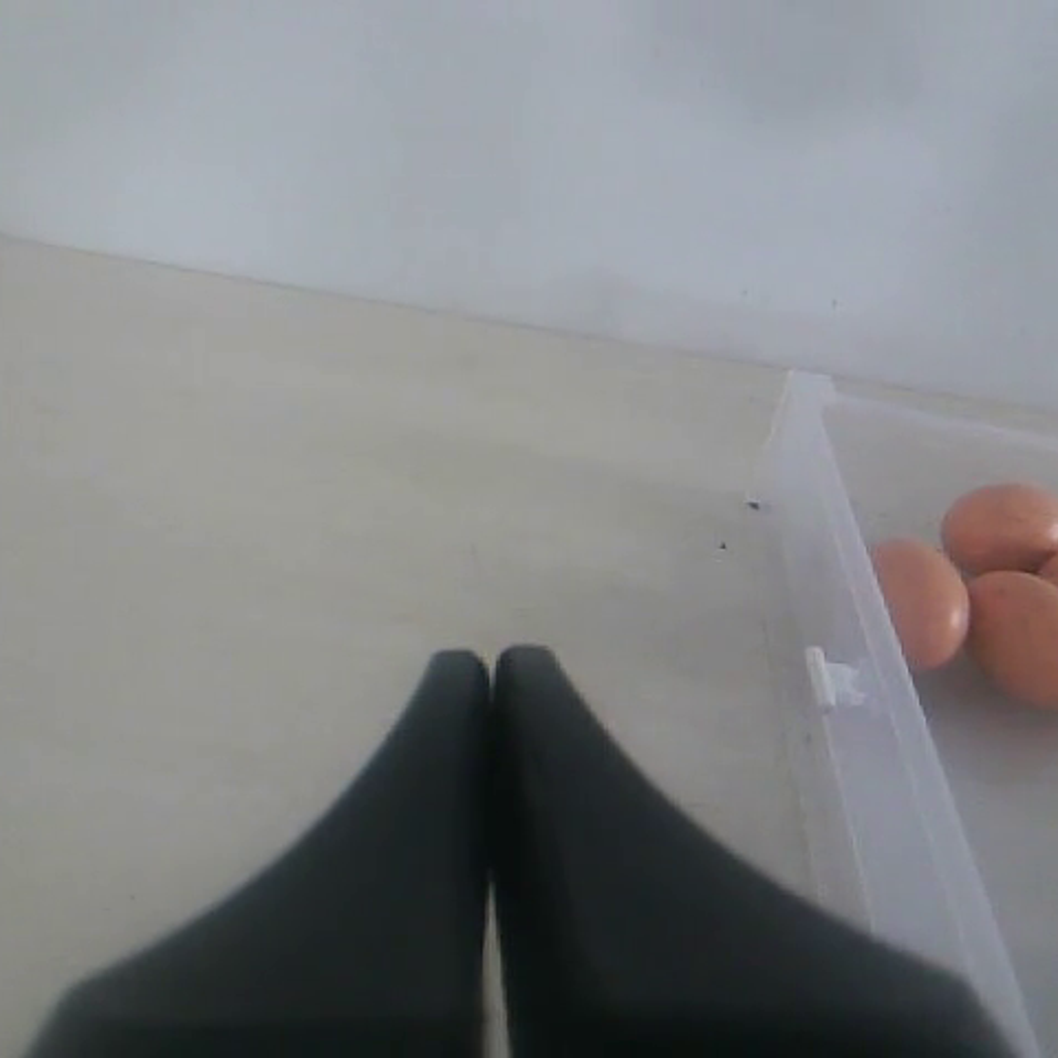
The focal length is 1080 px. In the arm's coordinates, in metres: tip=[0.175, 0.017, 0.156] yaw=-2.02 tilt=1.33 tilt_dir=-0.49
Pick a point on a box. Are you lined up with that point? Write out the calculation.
Box: pixel (1017, 843)
Going straight down, the gripper lands: below the image
Gap right in the image: about 0.136 m
Gap up in the image: about 0.081 m
Image right, in the arm's axes = (cos(yaw), sin(yaw)) = (cos(-2.02), sin(-2.02)) = (-0.434, -0.901)
Image up, in the arm's axes = (-sin(yaw), cos(yaw)) = (0.901, -0.434)
Move = gap right * image right + gap up * image up = 0.136 * (-0.434, -0.901) + 0.081 * (0.901, -0.434) = (0.014, -0.158) m
Goal = tip + move = (0.175, 0.017) + (0.014, -0.158) = (0.189, -0.141) m
Length of the move = sqrt(0.014^2 + (-0.158)^2) = 0.159 m
Lined up (within 0.02 m)? 0.159 >= 0.02, so no
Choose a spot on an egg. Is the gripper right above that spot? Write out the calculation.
Egg: pixel (1037, 644)
Going straight down, the gripper lands: below the image
Gap right in the image: about 0.150 m
Gap up in the image: about 0.126 m
Image right, in the arm's axes = (cos(yaw), sin(yaw)) = (cos(-2.02), sin(-2.02)) = (-0.434, -0.901)
Image up, in the arm's axes = (-sin(yaw), cos(yaw)) = (0.901, -0.434)
Move = gap right * image right + gap up * image up = 0.150 * (-0.434, -0.901) + 0.126 * (0.901, -0.434) = (0.048, -0.190) m
Goal = tip + move = (0.175, 0.017) + (0.048, -0.190) = (0.223, -0.173) m
Length of the move = sqrt(0.048^2 + (-0.190)^2) = 0.196 m
Lined up (within 0.02 m)? 0.196 >= 0.02, so no
